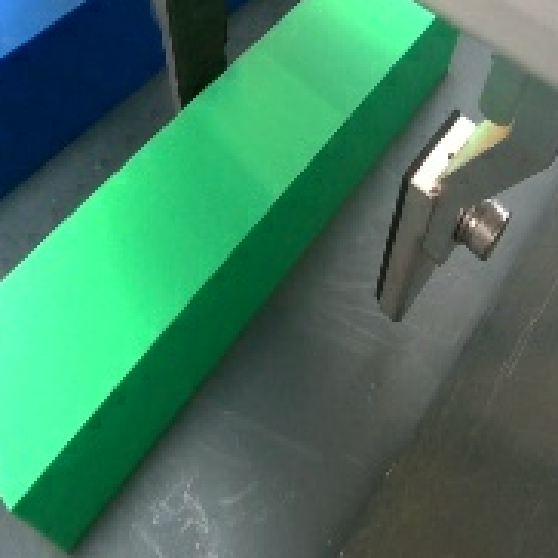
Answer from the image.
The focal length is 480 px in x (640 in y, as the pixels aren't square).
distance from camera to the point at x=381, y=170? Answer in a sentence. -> The camera sees the point at x=381, y=170 at a depth of 18.3 centimetres.
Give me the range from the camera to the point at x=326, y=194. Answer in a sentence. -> The camera sees the point at x=326, y=194 at a depth of 15.6 centimetres.
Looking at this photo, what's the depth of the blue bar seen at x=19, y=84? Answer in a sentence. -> From where the picture was taken, the blue bar seen at x=19, y=84 is about 15.3 centimetres away.
